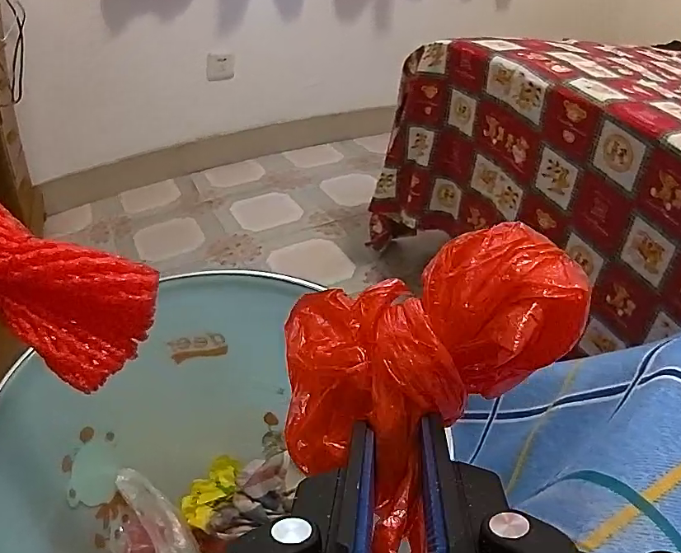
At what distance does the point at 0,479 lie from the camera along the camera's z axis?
0.194 m

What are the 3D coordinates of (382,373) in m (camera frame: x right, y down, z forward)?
(0.010, 0.023, 0.118)

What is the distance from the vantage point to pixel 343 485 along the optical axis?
0.088 metres

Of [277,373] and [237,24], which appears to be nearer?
[277,373]

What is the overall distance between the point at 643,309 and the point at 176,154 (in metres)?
1.493

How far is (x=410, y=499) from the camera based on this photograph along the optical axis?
109 mm

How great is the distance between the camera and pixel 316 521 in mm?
78

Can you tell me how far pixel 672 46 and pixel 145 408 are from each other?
270.0 cm

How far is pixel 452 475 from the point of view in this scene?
8.7 centimetres

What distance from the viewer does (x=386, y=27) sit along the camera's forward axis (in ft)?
5.774

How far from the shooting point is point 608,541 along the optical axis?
0.146 meters

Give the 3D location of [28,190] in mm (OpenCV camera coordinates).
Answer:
(-921, -260, 1281)

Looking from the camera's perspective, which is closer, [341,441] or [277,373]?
[341,441]

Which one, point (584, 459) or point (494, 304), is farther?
point (584, 459)

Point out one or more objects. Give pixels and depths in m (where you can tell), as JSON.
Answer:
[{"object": "knotted red plastic bag", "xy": [439, 334], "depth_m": 0.116}, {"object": "red foam net", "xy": [43, 283]}]

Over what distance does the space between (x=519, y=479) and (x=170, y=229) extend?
1.323 metres

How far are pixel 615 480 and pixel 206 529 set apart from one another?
255 mm

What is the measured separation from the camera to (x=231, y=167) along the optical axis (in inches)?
68.66
